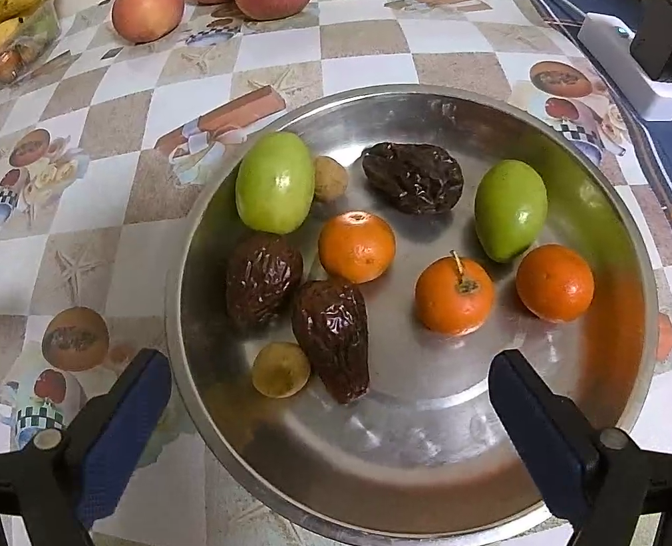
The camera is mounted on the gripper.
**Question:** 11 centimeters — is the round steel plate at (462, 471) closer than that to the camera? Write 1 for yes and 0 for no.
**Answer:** 0

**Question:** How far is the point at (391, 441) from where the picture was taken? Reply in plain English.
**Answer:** The depth is 17.2 centimeters.

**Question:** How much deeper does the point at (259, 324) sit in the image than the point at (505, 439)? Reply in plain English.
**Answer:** It's 3.0 centimeters deeper.

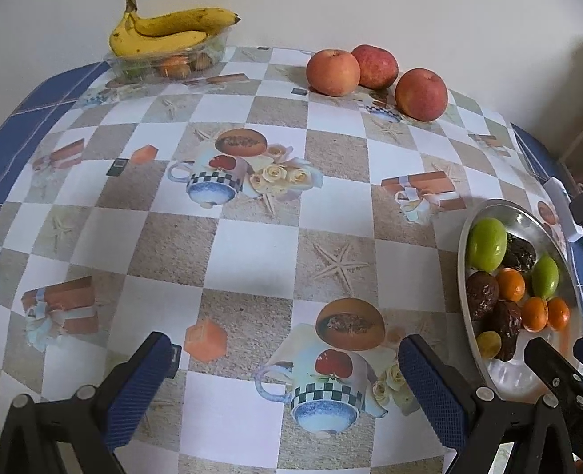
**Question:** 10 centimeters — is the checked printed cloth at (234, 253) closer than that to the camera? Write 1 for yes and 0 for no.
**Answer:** 0

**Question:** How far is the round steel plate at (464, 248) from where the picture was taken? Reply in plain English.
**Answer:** The depth is 19.6 centimeters.

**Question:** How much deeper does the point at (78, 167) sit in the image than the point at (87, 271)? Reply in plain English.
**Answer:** It's 5.3 centimeters deeper.

